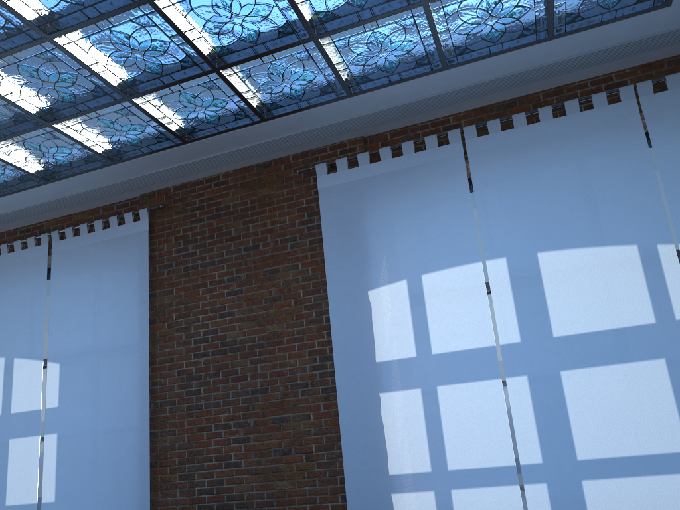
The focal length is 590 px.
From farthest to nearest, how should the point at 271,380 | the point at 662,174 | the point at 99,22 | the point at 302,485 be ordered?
the point at 271,380, the point at 302,485, the point at 662,174, the point at 99,22

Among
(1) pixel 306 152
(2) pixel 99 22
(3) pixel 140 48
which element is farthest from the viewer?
(1) pixel 306 152

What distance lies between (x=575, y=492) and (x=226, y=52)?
389 centimetres

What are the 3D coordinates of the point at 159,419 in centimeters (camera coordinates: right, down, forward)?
(-166, 129, 540)

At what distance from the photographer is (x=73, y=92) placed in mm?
4366

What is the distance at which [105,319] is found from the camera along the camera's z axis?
5768 millimetres

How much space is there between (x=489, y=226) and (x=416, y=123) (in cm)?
121

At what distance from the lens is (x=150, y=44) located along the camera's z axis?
3.95 m

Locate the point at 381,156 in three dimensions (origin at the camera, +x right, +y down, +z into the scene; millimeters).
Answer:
(363, -1069, 5151)

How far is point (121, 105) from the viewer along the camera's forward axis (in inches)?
181

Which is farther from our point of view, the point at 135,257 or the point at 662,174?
the point at 135,257

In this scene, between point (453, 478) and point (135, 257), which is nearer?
point (453, 478)

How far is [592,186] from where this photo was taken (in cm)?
449

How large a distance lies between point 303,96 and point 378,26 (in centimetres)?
93

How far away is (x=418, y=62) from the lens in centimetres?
441

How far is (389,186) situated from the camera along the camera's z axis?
5.07 metres

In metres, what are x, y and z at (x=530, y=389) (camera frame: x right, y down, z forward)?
(1.39, 0.81, 4.31)

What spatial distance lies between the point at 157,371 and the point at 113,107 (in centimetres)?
239

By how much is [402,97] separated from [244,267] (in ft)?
6.75

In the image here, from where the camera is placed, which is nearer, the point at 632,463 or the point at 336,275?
the point at 632,463

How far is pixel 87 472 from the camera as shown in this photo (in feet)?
17.8

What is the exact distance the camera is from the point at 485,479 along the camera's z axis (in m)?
4.28

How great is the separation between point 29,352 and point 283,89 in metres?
3.80
